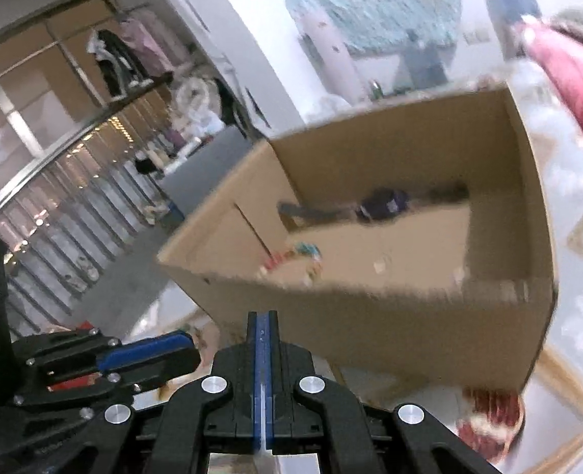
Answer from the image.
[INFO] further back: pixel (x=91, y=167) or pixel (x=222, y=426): pixel (x=91, y=167)
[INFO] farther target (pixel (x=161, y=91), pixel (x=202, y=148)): pixel (x=161, y=91)
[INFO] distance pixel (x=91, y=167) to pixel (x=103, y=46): 3.4ft
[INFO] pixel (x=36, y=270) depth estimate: 6.0ft
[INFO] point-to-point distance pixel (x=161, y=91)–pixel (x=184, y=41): 1.9ft
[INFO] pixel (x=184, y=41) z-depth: 7.3ft
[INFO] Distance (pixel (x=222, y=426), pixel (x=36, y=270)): 8.6ft
